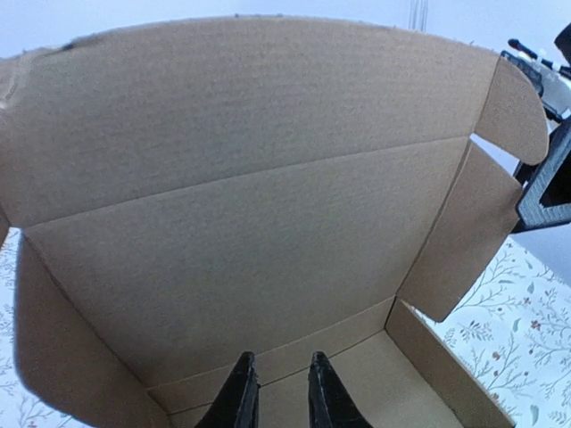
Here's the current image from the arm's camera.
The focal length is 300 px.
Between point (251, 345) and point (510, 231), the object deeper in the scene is point (251, 345).
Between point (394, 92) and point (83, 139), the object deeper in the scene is point (394, 92).
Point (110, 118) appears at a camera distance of 8 cm.
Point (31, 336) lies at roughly 7 cm from the camera.
